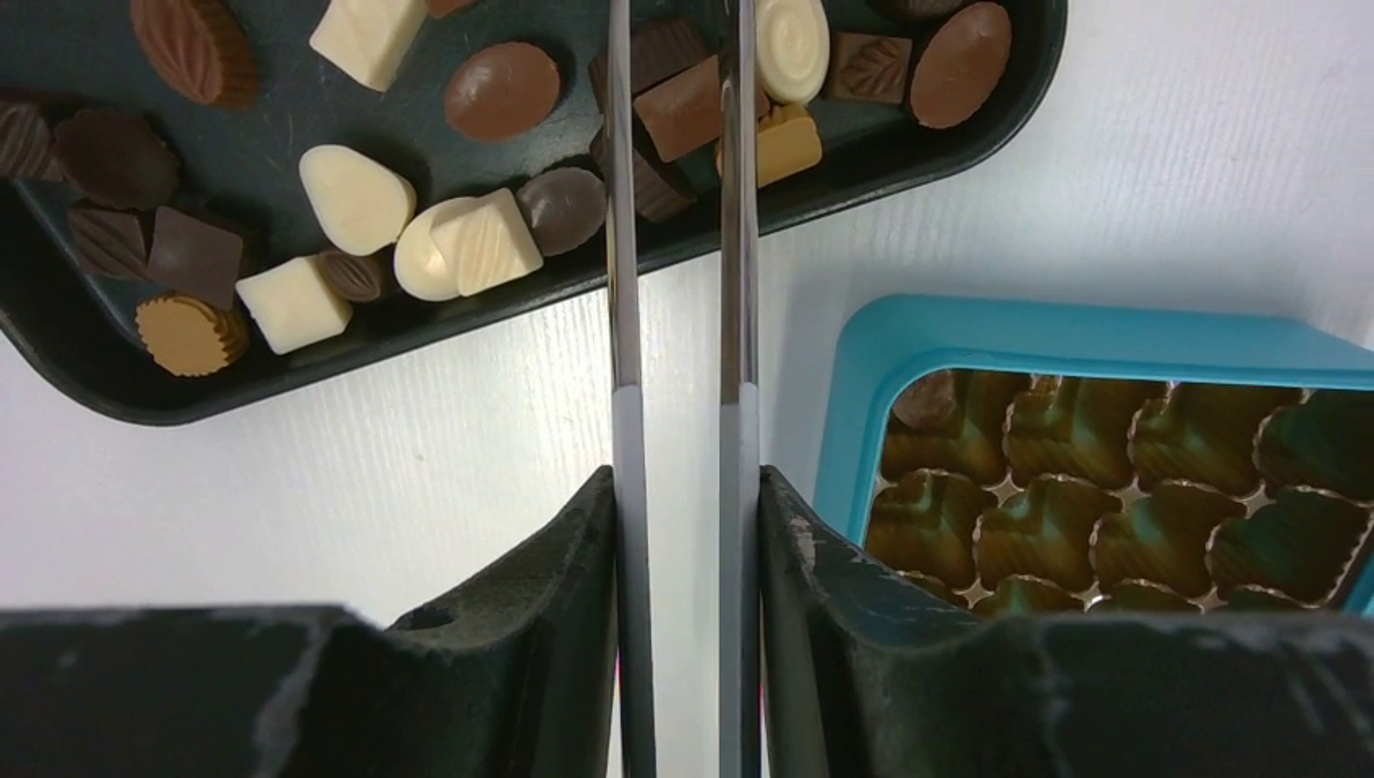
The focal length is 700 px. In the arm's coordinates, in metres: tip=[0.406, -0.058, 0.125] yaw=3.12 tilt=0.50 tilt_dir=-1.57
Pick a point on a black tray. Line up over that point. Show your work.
Black tray: pixel (68, 47)
Going straight down, the gripper lands at: (695, 326)
Offset right in the image ≈ -0.192 m
Offset up in the image ≈ 0.093 m
Image right, in the arm's axes = (cos(yaw), sin(yaw)) = (cos(3.12), sin(3.12)) = (-1.000, 0.022)
Image up, in the arm's axes = (-sin(yaw), cos(yaw)) = (-0.022, -1.000)
Move = offset right × image right + offset up × image up = -0.192 × (-1.000, 0.022) + 0.093 × (-0.022, -1.000) = (0.190, -0.097) m
Target = tip + move = (0.406, -0.058) + (0.190, -0.097) = (0.596, -0.155) m
Length of the move = √(0.190² + (-0.097)²) = 0.213 m
Lined up already (within 0.02 m)? 0.213 ≥ 0.02, so no
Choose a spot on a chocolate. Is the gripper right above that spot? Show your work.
Chocolate: pixel (216, 72)
Going straight down, the gripper lands at: (695, 326)
Offset right in the image ≈ -0.140 m
Offset up in the image ≈ 0.085 m
Image right, in the arm's axes = (cos(yaw), sin(yaw)) = (cos(3.12), sin(3.12)) = (-1.000, 0.022)
Image up, in the arm's axes = (-sin(yaw), cos(yaw)) = (-0.022, -1.000)
Move = offset right × image right + offset up × image up = -0.140 × (-1.000, 0.022) + 0.085 × (-0.022, -1.000) = (0.138, -0.088) m
Target = tip + move = (0.406, -0.058) + (0.138, -0.088) = (0.544, -0.146) m
Length of the move = √(0.138² + (-0.088)²) = 0.164 m
Lined up (within 0.02 m)? 0.164 ≥ 0.02, so no
